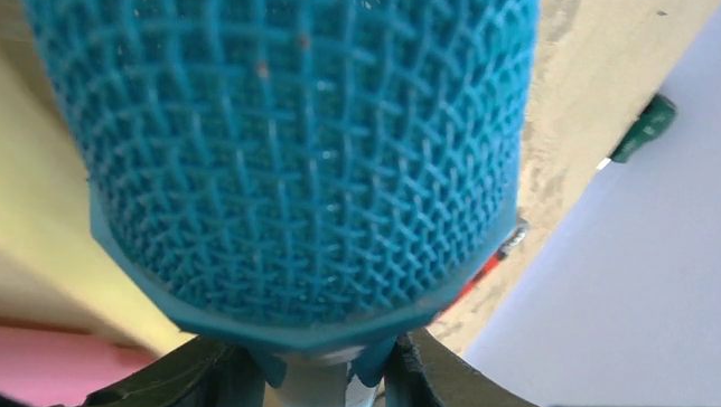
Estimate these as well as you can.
Camera distance of the surface at (x=591, y=302), in m? Answer in JSON.
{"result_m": 0.466}
Report the depth value at the surface at (x=206, y=214). Answer in m. Answer in JSON.
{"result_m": 0.070}
Tell me: the surface at (x=149, y=121) or the surface at (x=602, y=51), which is nearer the camera? Answer in JSON.
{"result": "surface at (x=149, y=121)"}
Find the depth of the surface at (x=258, y=312). Answer in m. Answer in JSON.
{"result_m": 0.080}
Can you estimate how far the surface at (x=258, y=312) is from the surface at (x=290, y=111), in m? Answer in JSON.
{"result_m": 0.037}
Please report the distance between the lens and the surface at (x=434, y=12). Answer in m. Answer in JSON.
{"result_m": 0.058}
What's the depth of the surface at (x=290, y=111) in this frame, in m? Answer in JSON.
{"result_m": 0.060}
